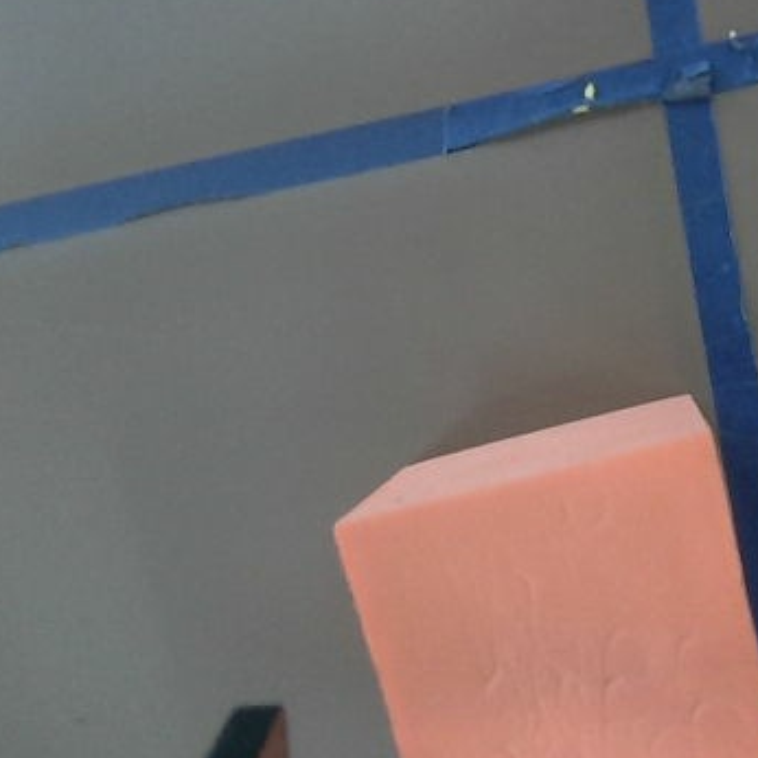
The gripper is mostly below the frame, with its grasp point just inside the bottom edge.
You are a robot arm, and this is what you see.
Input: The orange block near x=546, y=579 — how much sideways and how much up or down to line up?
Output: 0.3 in left, 1.0 in up.
